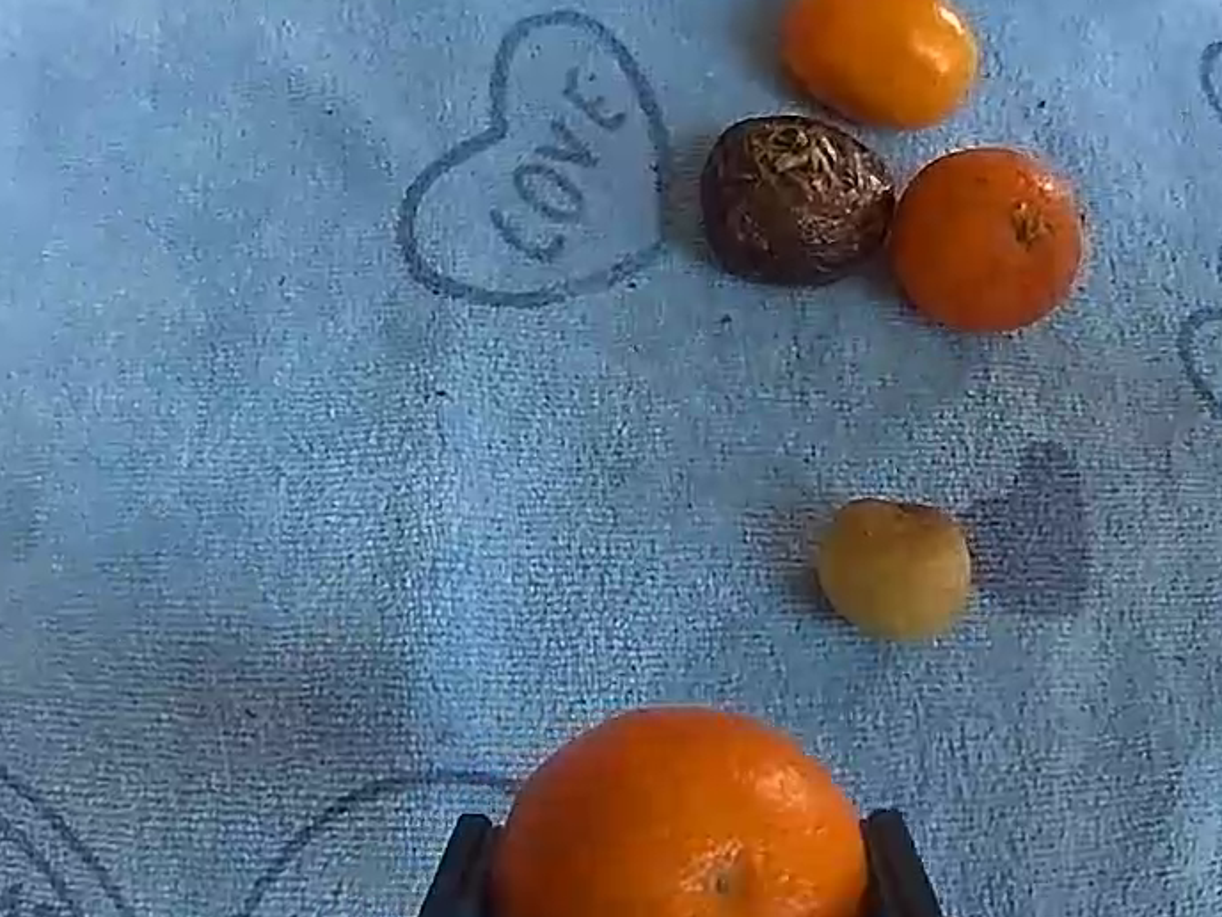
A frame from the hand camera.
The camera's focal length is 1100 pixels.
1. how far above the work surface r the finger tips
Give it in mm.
56 millimeters
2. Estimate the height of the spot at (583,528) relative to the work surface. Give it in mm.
0 millimeters
